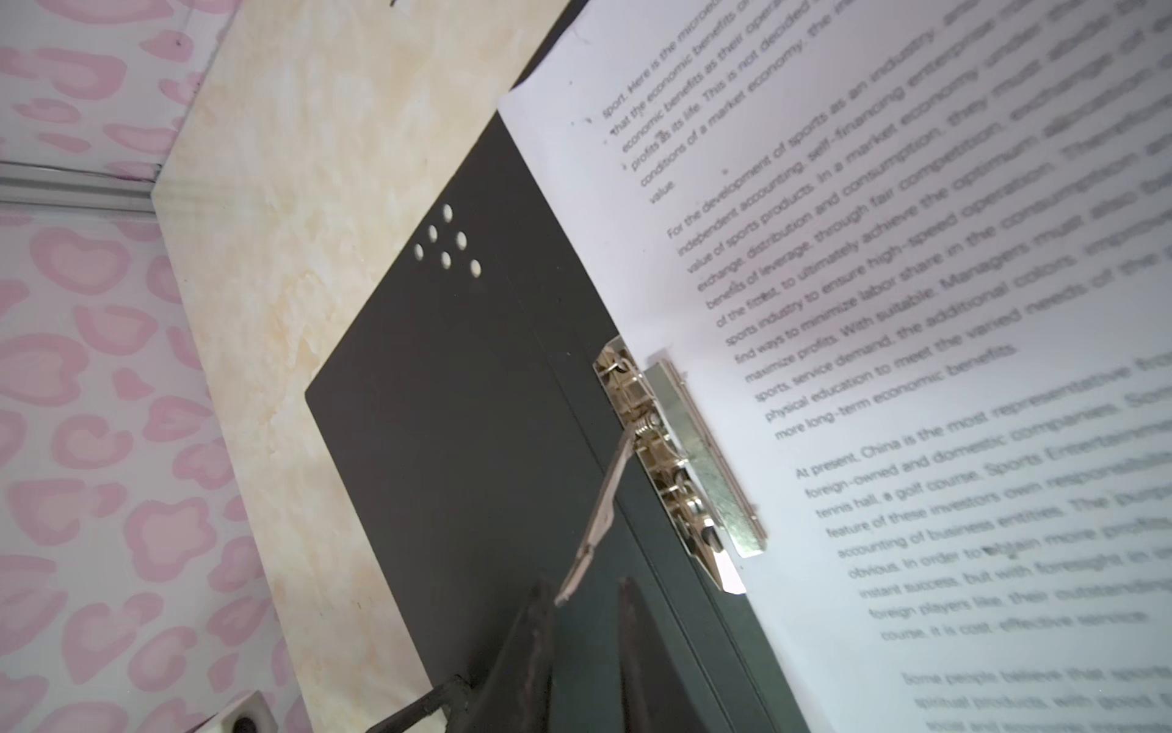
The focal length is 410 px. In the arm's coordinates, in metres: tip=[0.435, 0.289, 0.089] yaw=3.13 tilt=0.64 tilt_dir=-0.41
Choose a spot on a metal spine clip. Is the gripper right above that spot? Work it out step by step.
Metal spine clip: at (685, 463)
Going straight down, the gripper lands at: (689, 471)
Error right in the picture ~ -0.002 m
Error up in the picture ~ 0.003 m
Picture right, in the arm's axes = (cos(yaw), sin(yaw)) = (cos(3.13), sin(3.13)) = (-1.000, 0.012)
Picture up, in the arm's axes = (-sin(yaw), cos(yaw)) = (-0.012, -1.000)
Move = error right * picture right + error up * picture up = -0.002 * (-1.000, 0.012) + 0.003 * (-0.012, -1.000) = (0.002, -0.003) m
New position = tip + move = (0.435, 0.289) + (0.002, -0.003) = (0.437, 0.286) m
Distance to move = sqrt(0.002**2 + (-0.003)**2) = 0.004 m
Lined up (within 0.02 m)? 0.004 < 0.02, so yes
